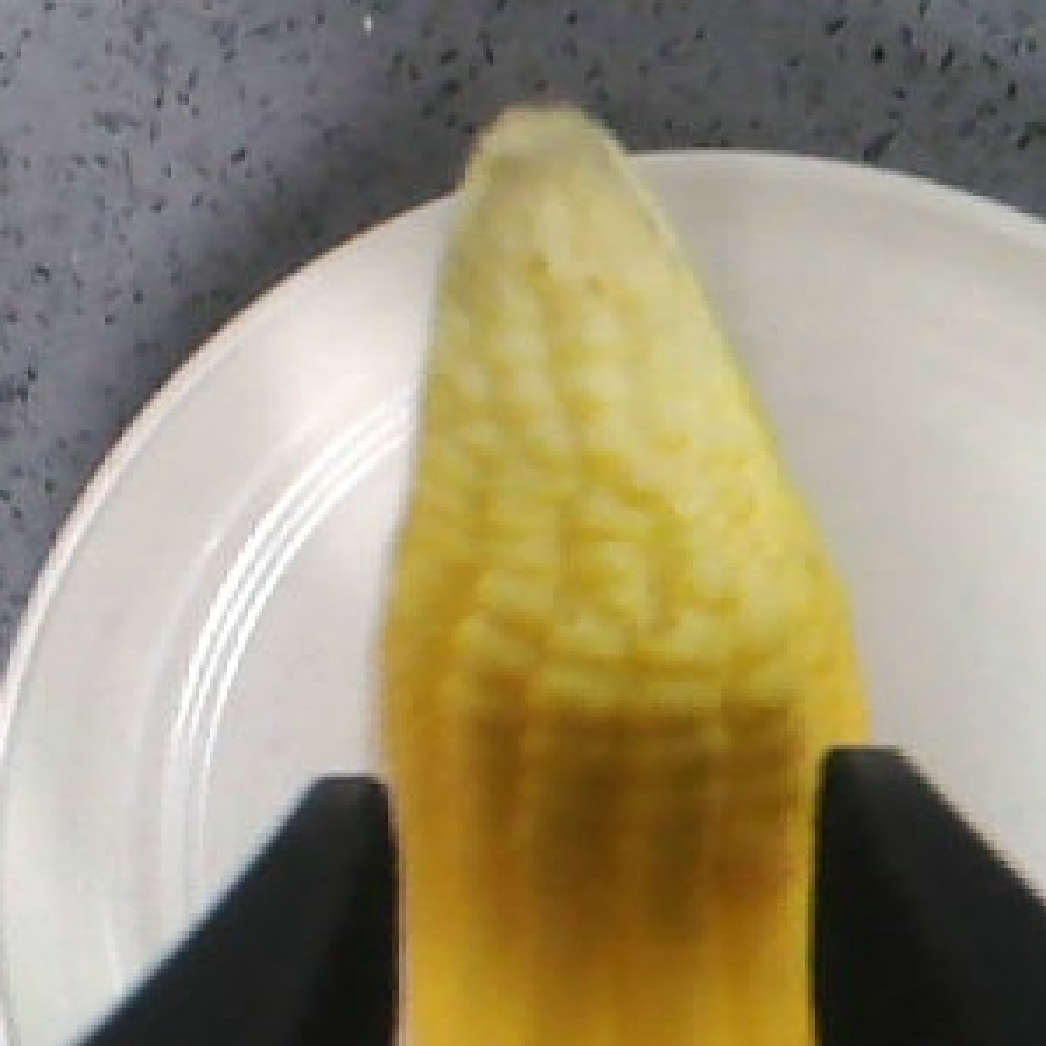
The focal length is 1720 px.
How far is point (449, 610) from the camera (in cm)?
13.3
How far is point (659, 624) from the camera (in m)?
0.13
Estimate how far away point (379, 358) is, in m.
0.23
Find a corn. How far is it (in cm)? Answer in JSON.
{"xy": [617, 652], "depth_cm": 13.3}
